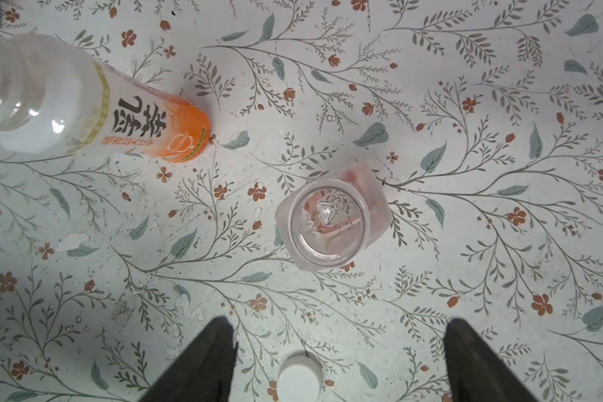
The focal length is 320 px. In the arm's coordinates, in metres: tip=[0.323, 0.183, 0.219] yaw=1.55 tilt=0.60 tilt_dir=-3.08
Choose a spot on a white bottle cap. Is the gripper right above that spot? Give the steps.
White bottle cap: at (299, 374)
Where the gripper would land: (351, 245)
Gap right in the image ≈ -0.046 m
Gap up in the image ≈ -0.104 m
Image right, in the arm's axes = (cos(yaw), sin(yaw)) = (cos(1.55), sin(1.55)) = (0.021, 1.000)
Image up, in the arm's axes = (-sin(yaw), cos(yaw)) = (-1.000, 0.021)
Move = gap right × image right + gap up × image up = -0.046 × (0.021, 1.000) + (-0.104) × (-1.000, 0.021) = (0.103, -0.048) m
Goal = tip + move = (0.323, 0.183) + (0.103, -0.048) = (0.426, 0.135) m
Distance to move = √(0.103² + (-0.048)²) = 0.114 m
Lined up (within 0.02 m)? 0.114 ≥ 0.02, so no
